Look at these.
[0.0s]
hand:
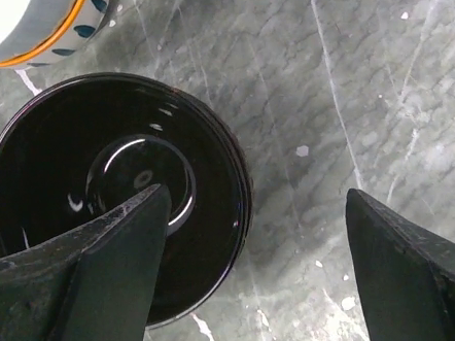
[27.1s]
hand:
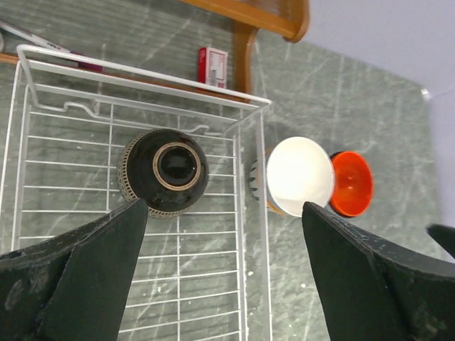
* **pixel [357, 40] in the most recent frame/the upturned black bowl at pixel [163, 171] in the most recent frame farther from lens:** Pixel [357, 40] in the most recent frame.
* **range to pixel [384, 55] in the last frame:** 637 millimetres.
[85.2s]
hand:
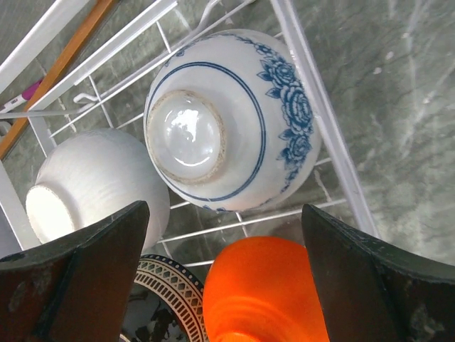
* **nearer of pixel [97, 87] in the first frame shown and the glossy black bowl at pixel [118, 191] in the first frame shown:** Pixel [97, 87] in the first frame shown.
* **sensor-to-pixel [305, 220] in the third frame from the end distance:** 242 millimetres.
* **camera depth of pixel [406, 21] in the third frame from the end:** 220 millimetres.
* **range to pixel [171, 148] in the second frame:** 303 millimetres.
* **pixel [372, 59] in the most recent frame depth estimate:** 183 millimetres.
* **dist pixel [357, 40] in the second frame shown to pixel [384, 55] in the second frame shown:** 101 millimetres.
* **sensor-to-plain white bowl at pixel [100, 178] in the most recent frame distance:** 194 millimetres.
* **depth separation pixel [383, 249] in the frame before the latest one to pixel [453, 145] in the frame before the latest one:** 672 millimetres.
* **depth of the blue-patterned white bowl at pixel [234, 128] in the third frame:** 133 millimetres.
